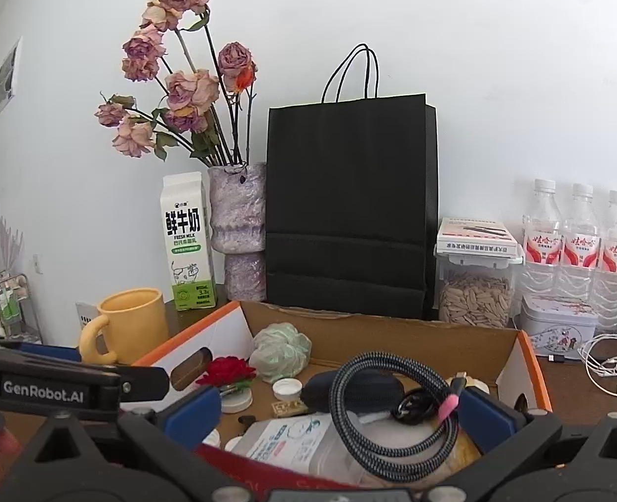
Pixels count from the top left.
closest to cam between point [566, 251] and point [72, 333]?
point [566, 251]
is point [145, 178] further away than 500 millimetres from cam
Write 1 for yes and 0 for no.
1
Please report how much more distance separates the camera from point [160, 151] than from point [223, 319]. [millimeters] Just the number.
178
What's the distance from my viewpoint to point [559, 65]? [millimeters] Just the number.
421
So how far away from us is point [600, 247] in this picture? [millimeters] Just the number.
407
